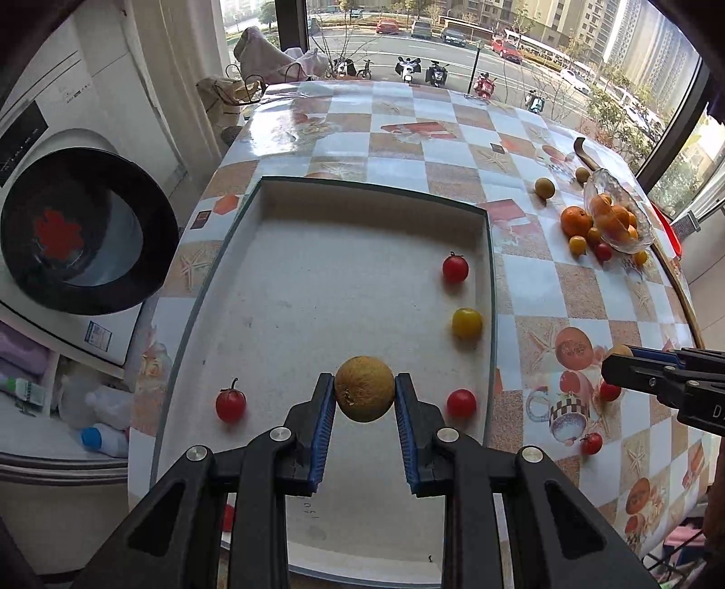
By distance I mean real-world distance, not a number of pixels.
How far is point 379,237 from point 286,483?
212 millimetres

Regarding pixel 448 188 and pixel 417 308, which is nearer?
pixel 417 308

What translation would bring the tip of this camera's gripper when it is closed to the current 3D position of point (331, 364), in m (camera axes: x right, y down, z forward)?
(-0.024, 0.004, 0.063)

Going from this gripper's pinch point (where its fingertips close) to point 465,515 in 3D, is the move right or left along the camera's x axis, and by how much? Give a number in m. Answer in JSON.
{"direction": "right", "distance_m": 0.021}

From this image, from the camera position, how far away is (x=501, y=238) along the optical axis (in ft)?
0.82

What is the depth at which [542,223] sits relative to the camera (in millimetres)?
263

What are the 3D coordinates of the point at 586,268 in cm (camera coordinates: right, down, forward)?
(24.9, -4.7, 24.1)

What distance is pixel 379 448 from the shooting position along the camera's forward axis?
0.17 m

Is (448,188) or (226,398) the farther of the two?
(448,188)

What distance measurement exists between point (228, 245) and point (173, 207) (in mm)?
1183

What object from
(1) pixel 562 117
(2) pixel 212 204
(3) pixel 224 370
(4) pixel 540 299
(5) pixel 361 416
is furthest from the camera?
(1) pixel 562 117

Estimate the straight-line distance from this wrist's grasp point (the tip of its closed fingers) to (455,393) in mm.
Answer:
79

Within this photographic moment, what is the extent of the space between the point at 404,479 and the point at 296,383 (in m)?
0.10

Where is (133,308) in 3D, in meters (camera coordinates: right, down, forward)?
(-0.797, -0.003, 0.719)

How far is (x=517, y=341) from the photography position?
0.21 meters

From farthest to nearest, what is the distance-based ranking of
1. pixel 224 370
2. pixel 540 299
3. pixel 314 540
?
pixel 540 299, pixel 224 370, pixel 314 540

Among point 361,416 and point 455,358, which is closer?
point 361,416

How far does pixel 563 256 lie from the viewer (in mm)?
245

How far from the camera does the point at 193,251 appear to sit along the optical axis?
0.24 meters

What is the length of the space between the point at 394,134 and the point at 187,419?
388mm

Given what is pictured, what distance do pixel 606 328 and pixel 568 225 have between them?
0.12 m

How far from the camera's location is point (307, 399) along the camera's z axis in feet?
0.60

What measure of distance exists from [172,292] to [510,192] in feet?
1.25

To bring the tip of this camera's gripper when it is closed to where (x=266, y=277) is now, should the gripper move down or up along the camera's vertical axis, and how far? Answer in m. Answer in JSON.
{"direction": "up", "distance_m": 0.061}

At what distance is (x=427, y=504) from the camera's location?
0.15m

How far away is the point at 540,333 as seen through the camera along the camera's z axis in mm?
210

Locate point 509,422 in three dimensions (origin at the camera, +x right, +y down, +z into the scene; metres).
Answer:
(0.110, 0.086, 0.181)
